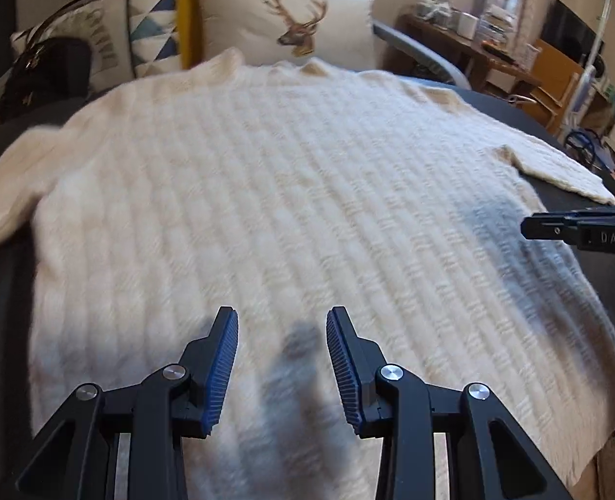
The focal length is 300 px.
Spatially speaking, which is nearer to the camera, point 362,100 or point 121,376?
point 121,376

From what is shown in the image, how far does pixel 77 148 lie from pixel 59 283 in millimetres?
142

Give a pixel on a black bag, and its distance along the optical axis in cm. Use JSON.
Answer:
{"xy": [46, 75], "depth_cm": 39.9}

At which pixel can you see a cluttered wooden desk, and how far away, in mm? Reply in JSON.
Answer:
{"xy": [468, 46], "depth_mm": 809}

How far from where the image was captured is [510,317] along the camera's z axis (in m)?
0.170

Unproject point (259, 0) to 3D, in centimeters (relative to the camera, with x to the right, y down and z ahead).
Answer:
(-10.3, -62.9, 55.8)

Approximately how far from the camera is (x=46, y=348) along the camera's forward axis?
0.106m

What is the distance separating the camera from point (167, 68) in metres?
0.599

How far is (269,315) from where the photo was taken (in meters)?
0.149

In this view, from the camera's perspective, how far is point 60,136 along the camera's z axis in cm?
19.5

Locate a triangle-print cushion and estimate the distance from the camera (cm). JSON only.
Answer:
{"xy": [148, 30], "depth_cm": 50.5}

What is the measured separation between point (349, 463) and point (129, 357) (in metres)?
0.114

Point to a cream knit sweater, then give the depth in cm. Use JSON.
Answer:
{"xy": [284, 182], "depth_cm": 20.8}

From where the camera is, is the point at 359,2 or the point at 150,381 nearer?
the point at 150,381

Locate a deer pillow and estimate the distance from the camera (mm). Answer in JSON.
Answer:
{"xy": [284, 26], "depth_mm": 607}

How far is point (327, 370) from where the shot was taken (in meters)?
0.135

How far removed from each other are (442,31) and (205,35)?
93.5cm

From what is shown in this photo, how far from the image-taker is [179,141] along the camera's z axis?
21.6 centimetres

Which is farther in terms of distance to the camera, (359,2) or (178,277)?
(359,2)

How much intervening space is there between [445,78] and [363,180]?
0.588 m

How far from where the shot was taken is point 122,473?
0.261 ft

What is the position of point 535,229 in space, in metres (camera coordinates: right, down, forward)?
(0.174, -0.013, 0.179)
